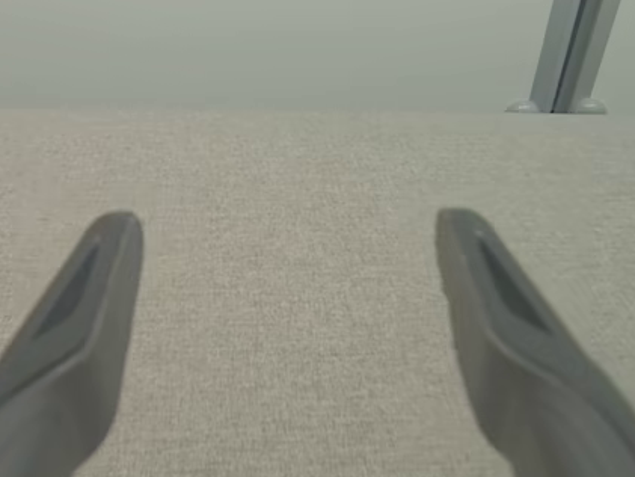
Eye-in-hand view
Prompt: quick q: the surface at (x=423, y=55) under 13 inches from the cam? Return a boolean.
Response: False

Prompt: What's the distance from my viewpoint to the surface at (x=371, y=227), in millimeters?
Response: Depth: 321 millimeters.

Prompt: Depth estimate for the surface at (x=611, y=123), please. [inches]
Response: The depth is 17.5 inches.

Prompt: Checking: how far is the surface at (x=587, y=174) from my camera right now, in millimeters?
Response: It's 377 millimeters away.

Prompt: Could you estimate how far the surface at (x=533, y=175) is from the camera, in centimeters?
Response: Roughly 37.1 centimeters.

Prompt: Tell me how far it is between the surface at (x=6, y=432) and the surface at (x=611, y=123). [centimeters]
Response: Straight line: 43.7 centimeters.

